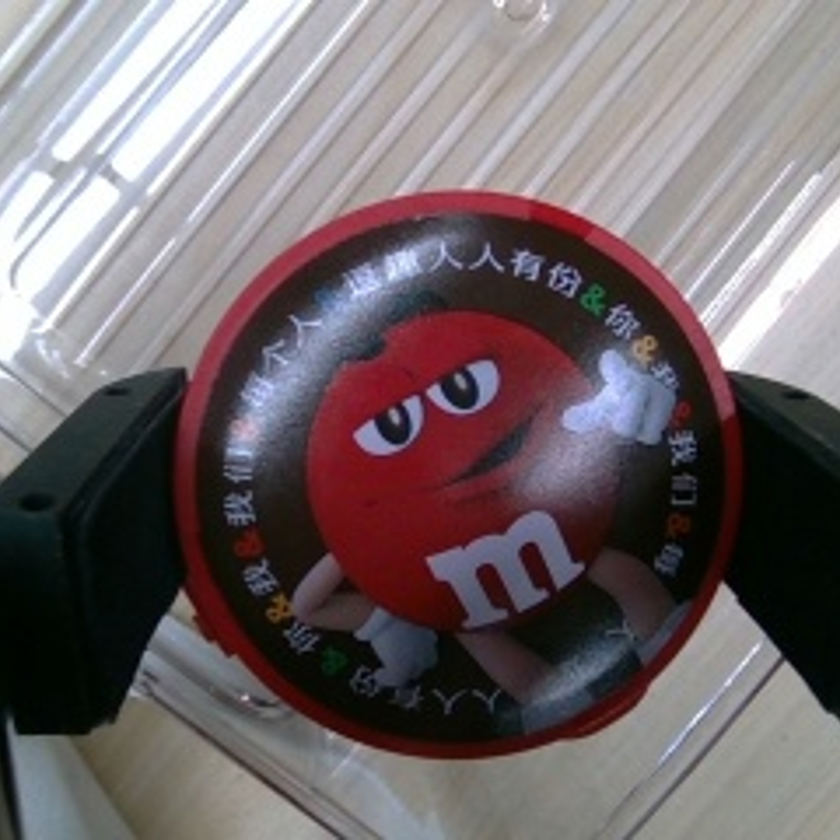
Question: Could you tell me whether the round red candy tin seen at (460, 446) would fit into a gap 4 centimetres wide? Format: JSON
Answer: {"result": false}

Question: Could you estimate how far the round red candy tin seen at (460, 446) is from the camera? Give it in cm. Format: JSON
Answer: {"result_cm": 8.2}

